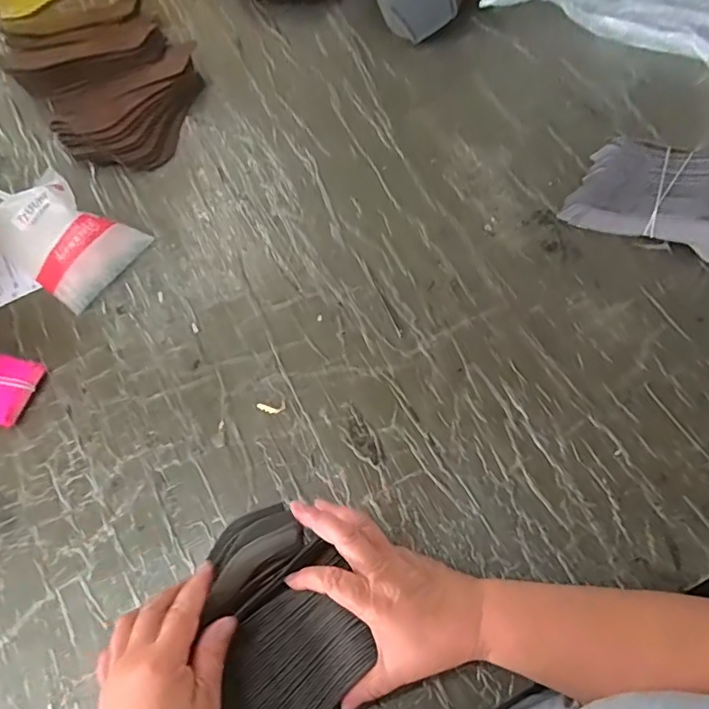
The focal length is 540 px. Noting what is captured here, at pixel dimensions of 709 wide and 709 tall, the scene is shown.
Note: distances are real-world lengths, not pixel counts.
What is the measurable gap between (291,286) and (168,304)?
131 mm

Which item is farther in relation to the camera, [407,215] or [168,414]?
[407,215]

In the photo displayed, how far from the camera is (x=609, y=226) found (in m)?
0.58

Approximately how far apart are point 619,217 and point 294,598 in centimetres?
49.0

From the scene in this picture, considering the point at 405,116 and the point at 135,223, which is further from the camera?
the point at 405,116

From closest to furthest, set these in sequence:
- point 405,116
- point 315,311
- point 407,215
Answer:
1. point 315,311
2. point 407,215
3. point 405,116

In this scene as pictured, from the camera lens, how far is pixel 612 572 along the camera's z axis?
40.5 centimetres

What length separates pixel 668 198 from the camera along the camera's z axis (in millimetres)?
564

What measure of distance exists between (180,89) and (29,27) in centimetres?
26.0

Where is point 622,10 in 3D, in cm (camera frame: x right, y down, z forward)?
(35.5, -44.5, 76.1)

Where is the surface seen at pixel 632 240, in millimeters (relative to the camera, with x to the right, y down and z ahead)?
(296, -118, 580)

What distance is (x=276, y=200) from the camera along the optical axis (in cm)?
65.6

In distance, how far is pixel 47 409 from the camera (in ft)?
1.73

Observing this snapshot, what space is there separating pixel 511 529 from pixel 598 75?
23.51 inches

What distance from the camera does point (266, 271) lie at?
23.72 inches

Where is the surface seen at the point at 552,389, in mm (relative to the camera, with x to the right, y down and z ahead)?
(187, 35, 499)

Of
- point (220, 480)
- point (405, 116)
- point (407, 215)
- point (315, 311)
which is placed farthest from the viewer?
point (405, 116)

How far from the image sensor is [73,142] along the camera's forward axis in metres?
0.70

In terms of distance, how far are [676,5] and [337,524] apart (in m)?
0.80

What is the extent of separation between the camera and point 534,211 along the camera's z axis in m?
0.62

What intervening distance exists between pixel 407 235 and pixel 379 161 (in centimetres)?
12.2

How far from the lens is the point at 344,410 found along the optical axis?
19.90 inches

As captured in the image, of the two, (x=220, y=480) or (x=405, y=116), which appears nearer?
(x=220, y=480)
